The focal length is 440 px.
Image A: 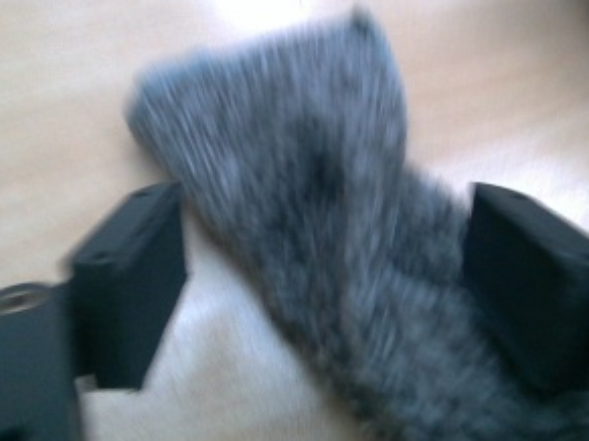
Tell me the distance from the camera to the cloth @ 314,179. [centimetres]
11.8
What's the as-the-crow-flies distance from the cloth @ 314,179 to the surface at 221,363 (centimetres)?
5.9
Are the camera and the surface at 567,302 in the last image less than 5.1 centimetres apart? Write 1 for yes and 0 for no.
0
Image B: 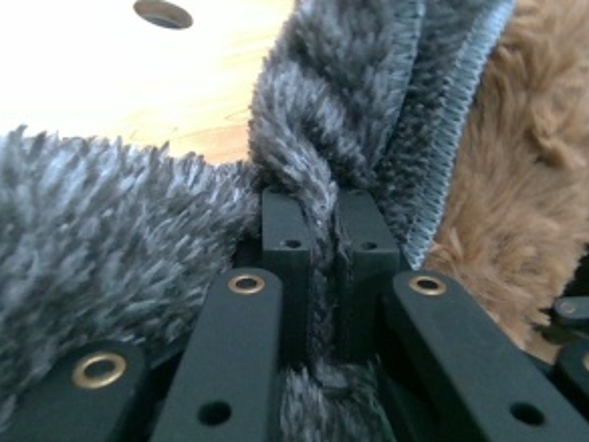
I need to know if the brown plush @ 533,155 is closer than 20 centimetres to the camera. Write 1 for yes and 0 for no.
1
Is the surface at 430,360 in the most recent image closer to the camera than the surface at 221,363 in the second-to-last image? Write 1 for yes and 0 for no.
1
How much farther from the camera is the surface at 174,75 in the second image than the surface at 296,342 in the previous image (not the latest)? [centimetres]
19.4
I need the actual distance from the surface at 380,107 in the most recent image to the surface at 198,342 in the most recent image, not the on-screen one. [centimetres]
7.6
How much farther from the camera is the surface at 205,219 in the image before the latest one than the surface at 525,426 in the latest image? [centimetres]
8.0
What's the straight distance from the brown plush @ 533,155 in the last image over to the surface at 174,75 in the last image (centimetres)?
25.6
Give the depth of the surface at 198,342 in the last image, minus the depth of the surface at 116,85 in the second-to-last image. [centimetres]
-11.4
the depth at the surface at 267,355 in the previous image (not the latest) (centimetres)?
12.7
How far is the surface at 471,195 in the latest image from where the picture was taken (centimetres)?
13.7
